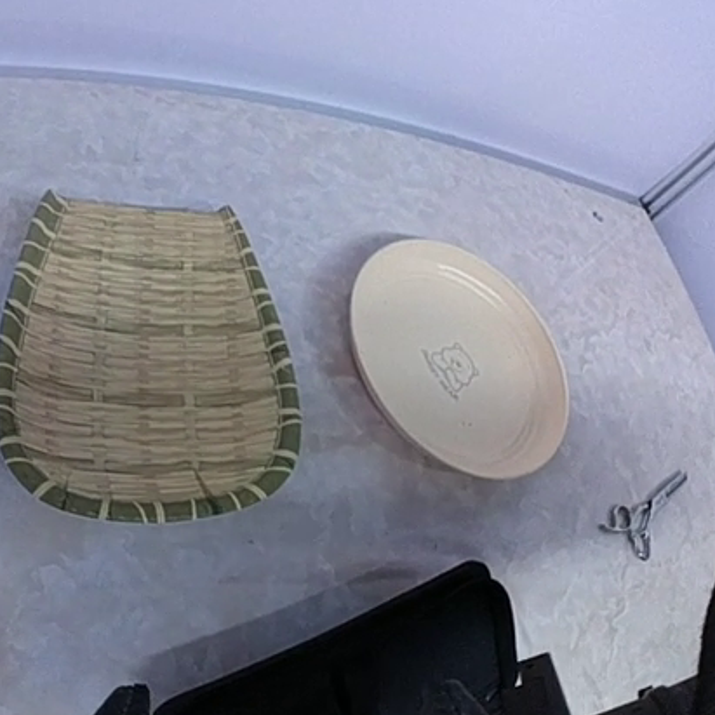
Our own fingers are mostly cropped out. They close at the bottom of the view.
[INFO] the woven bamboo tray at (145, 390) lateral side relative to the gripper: left
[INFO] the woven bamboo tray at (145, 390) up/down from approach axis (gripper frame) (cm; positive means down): 6
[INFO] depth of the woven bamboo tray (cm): 35
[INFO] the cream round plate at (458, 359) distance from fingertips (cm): 40
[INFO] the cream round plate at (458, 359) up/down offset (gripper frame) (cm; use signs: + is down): 8
